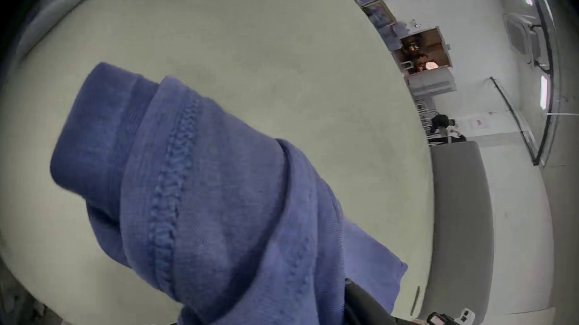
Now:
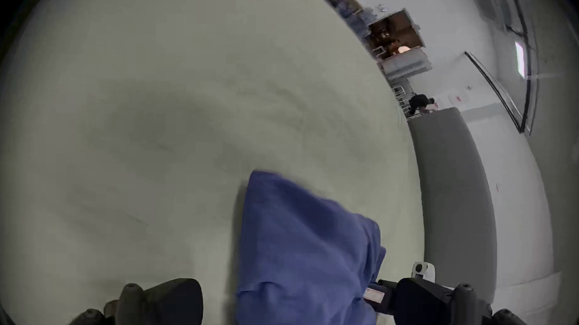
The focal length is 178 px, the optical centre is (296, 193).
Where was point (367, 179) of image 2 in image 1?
[398, 215]
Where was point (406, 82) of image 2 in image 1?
[430, 100]
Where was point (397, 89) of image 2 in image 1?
[421, 106]
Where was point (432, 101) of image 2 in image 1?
[453, 122]
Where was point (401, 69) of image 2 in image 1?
[427, 86]
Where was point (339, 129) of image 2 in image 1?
[387, 179]
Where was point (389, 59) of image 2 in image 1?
[416, 74]
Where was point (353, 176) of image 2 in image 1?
[391, 215]
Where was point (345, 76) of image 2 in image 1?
[392, 124]
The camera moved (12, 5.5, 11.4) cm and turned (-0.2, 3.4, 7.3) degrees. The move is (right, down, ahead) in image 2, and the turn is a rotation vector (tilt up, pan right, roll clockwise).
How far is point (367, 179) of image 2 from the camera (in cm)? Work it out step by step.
Same point in image 1: (398, 215)
Lens distortion: too large to triangulate
Depth by eye ≈ 35.8 cm
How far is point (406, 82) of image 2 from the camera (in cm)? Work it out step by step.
Same point in image 1: (430, 100)
Lens distortion: too large to triangulate
Depth by eye ≈ 489.6 cm
